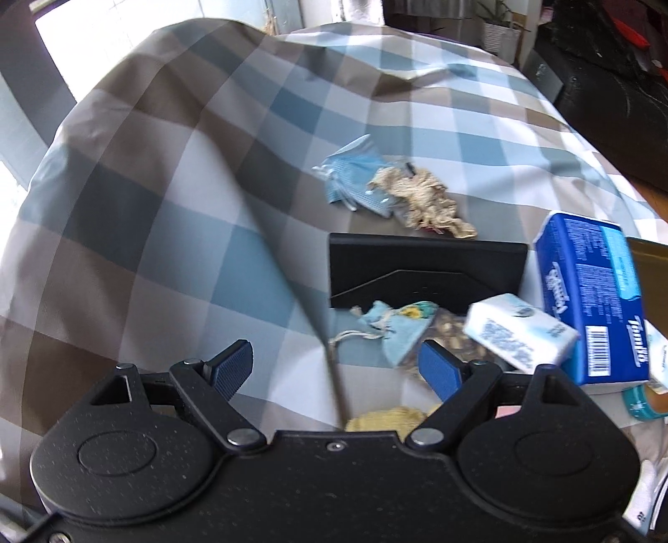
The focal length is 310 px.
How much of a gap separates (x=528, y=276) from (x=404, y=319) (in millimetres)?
148

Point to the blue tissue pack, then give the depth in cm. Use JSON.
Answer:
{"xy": [593, 293], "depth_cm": 18.2}

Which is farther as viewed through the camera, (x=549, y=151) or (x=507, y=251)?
(x=549, y=151)

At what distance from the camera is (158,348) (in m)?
0.18

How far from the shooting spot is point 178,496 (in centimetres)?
4.0

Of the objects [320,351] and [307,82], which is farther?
[307,82]

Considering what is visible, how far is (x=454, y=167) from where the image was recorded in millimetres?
330

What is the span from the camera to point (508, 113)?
0.38 meters

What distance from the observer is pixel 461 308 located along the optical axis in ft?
0.79

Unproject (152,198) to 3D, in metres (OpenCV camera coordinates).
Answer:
(-0.136, -0.055, 0.196)

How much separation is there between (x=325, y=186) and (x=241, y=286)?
5.94 inches

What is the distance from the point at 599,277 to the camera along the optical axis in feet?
0.61

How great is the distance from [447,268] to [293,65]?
1.141 feet

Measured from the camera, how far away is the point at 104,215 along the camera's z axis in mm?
164

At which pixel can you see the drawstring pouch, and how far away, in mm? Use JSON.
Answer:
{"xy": [392, 327], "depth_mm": 210}

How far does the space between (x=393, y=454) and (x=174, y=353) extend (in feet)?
0.62

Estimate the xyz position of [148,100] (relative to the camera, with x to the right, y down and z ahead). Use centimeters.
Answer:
(-15.6, -14.3, 19.5)

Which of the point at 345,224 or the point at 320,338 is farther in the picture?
the point at 345,224

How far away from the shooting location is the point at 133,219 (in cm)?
18.3
